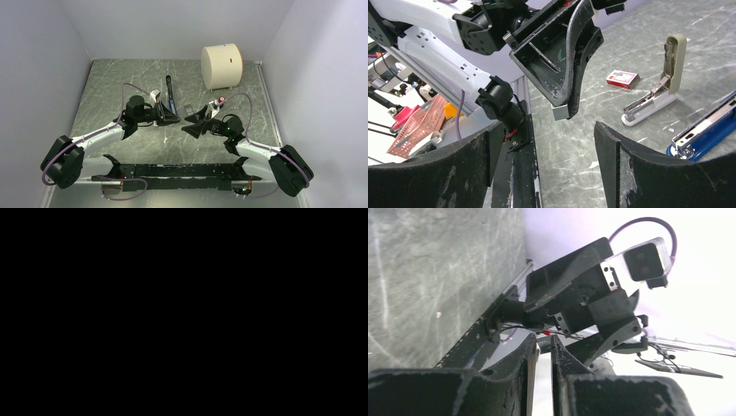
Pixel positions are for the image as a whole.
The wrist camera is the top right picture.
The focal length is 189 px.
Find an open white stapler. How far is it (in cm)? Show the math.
Position in the image: (654, 95)
Opposite edges: (636, 123), (686, 43)
Size in pixels = sqrt((686 - 636)**2 + (123 - 43)**2) = 94 px
Real size ~ 15.3 cm
Depth = focal length * real size / size in pixels = 189 * 15.3 / 94 = 30.8 cm
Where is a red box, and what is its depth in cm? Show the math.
Position in the image: (622, 78)
Opposite edges: (607, 76), (637, 82)
Size in pixels = sqrt((637 - 607)**2 + (82 - 76)**2) = 31 px
Real size ~ 7.3 cm
Depth = focal length * real size / size in pixels = 189 * 7.3 / 31 = 44.5 cm
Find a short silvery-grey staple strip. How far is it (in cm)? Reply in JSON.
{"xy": [561, 111], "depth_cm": 15.5}
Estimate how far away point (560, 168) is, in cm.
37.0
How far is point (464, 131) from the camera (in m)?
0.72
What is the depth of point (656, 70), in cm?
42.0
